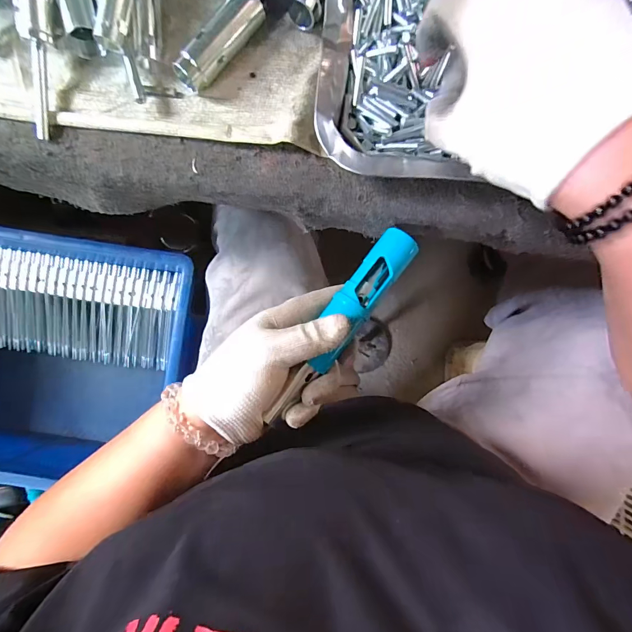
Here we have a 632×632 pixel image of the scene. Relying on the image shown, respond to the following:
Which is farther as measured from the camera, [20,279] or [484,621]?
[20,279]

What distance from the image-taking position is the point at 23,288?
1.486 ft

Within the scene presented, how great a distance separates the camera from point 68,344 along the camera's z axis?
0.47 meters

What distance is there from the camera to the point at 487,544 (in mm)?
169

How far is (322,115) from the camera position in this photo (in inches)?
9.18

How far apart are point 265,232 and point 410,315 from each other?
0.55 meters

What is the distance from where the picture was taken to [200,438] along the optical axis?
0.24 m

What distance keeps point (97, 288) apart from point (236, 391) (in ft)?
1.10

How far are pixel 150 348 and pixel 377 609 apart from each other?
410 mm

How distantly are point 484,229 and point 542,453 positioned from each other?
0.27 m

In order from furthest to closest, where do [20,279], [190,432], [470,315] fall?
1. [470,315]
2. [20,279]
3. [190,432]

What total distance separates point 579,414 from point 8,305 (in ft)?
2.29

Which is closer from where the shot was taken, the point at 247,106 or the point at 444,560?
the point at 444,560

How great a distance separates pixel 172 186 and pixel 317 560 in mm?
249

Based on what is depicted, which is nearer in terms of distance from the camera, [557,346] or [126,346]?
[557,346]

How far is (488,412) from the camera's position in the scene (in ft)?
1.41

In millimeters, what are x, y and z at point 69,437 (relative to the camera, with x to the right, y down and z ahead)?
(-370, 182, 515)

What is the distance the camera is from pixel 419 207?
260mm

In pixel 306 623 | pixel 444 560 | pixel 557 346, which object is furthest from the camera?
pixel 557 346

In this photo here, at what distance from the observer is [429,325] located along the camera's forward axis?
84.5 cm

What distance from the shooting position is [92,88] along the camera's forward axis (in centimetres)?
25.5

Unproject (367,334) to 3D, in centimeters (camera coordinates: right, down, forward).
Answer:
(11.7, 4.4, 81.5)

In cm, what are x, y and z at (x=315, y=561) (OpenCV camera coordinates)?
(0.0, 11.2, 15.8)
